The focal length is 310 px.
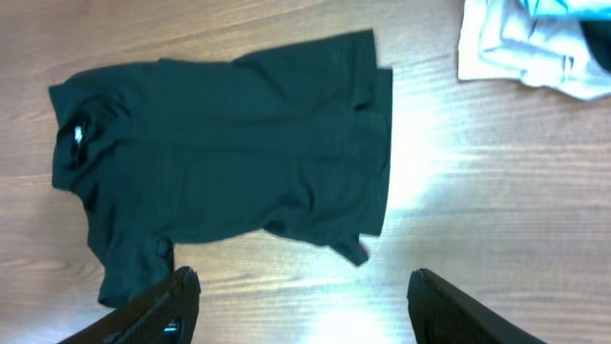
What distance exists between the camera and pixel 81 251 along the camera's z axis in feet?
1.796

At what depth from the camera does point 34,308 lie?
57.4 cm

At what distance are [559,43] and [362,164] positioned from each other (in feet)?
0.756

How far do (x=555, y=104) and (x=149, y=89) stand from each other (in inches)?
22.17

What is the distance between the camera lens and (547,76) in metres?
0.321

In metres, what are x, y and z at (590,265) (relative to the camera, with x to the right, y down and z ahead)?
(0.311, 0.102, 0.332)

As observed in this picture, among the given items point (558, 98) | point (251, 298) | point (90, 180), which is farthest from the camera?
point (90, 180)

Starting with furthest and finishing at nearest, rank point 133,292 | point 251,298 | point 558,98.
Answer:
point 133,292 → point 251,298 → point 558,98

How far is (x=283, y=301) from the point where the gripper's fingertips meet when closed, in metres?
0.370

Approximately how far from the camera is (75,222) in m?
0.555

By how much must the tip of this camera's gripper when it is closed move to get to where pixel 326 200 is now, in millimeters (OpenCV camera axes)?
(33, 5, 323)

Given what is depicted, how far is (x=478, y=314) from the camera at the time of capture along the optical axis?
2.48 inches

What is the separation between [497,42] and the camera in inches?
12.44

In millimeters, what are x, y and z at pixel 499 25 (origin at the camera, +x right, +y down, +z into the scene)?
(200, -147, 310)

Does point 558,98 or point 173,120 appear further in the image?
point 173,120

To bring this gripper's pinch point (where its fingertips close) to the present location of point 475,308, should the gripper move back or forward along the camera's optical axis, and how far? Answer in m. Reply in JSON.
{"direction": "back", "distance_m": 0.029}

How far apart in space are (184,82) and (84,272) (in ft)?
1.251

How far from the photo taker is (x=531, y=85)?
35.6 cm

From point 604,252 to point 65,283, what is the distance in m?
0.795

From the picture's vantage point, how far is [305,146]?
429 mm

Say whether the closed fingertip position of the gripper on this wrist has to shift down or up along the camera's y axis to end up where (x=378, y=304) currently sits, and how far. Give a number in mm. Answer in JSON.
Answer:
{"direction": "down", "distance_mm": 136}

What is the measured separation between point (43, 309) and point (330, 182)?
1.934 feet

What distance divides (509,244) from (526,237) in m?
0.019

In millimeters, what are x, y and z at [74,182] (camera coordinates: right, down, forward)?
(-398, 22, 536)

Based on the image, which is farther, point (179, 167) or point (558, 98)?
point (179, 167)

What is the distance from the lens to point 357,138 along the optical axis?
1.332 feet
